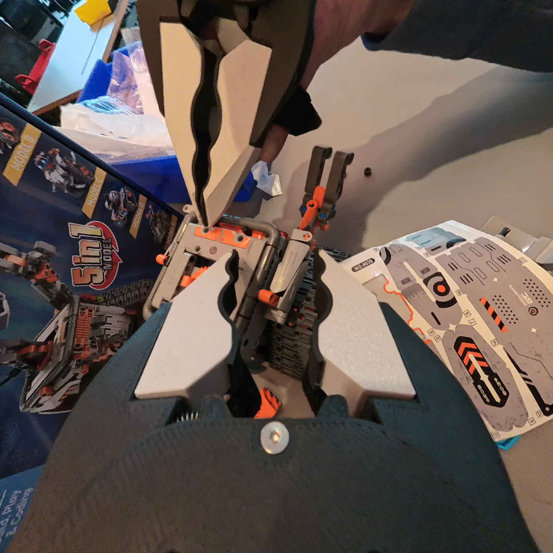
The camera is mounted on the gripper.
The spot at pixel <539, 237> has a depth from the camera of 19.9 centimetres.
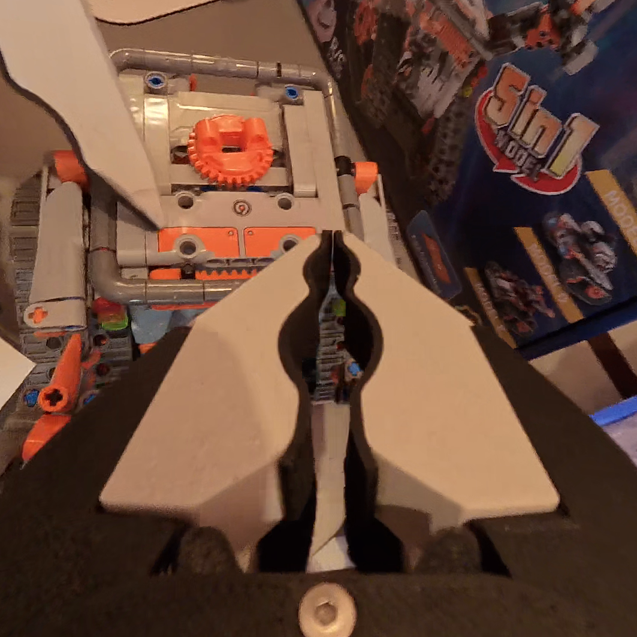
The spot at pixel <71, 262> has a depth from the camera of 14.6 centimetres.
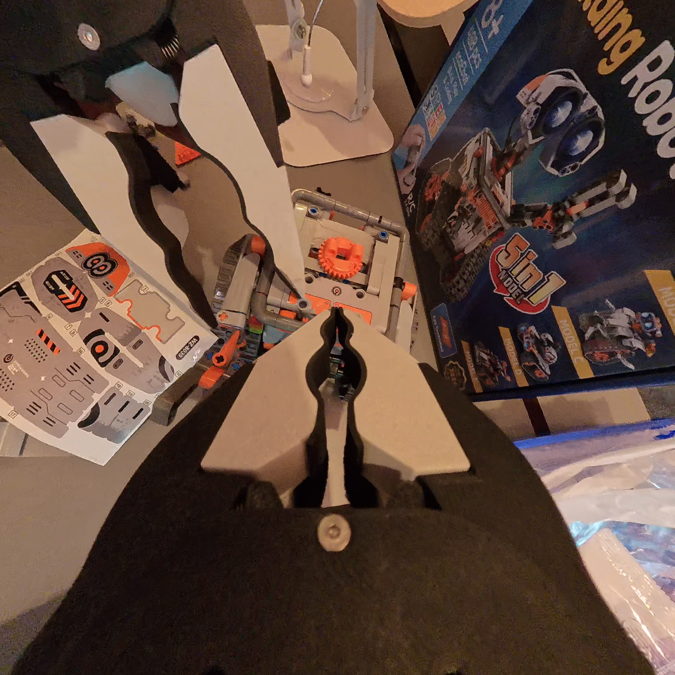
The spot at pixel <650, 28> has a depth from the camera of 14.1 centimetres.
